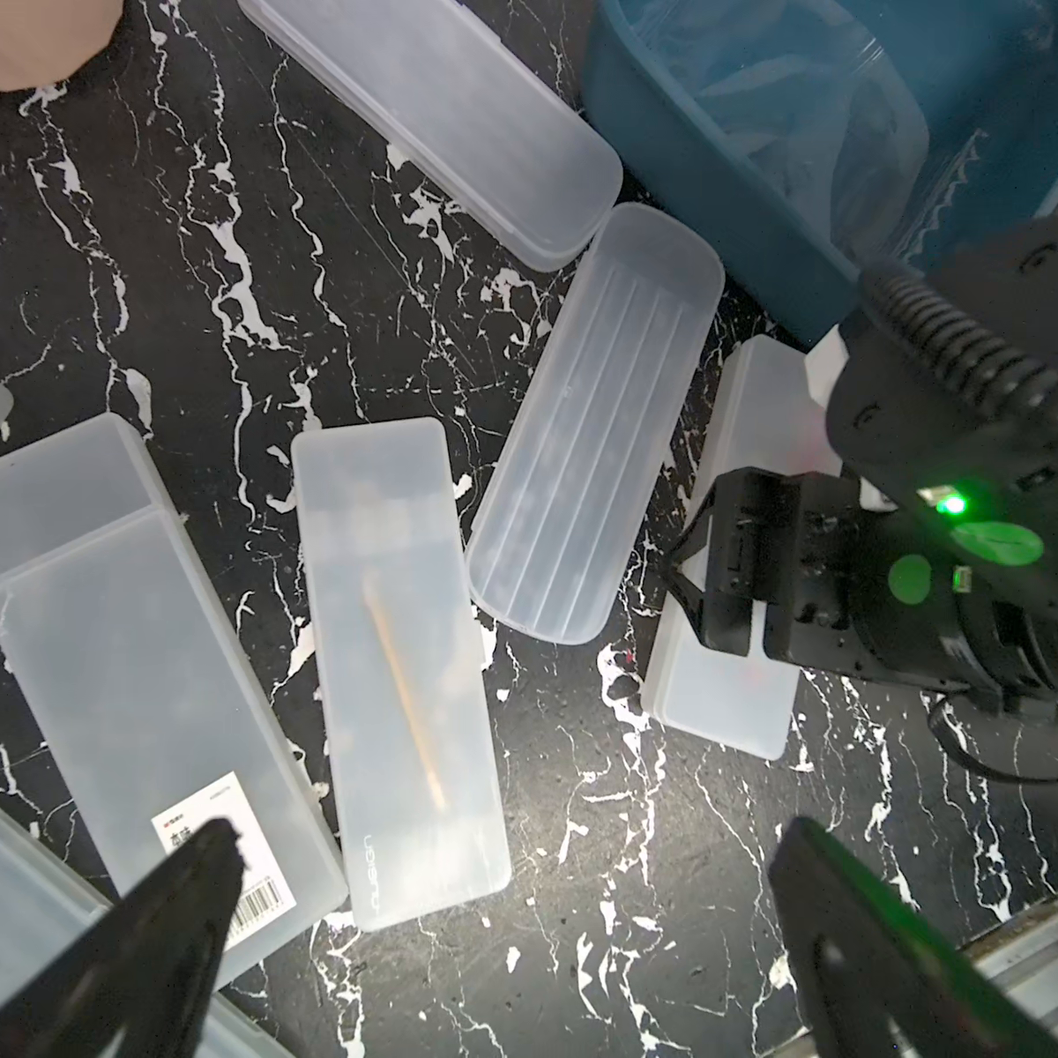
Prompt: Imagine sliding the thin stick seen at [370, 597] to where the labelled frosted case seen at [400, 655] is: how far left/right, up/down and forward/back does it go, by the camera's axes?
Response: right: 12 mm / down: 24 mm / forward: 2 mm

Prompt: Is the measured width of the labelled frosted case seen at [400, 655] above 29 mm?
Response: yes

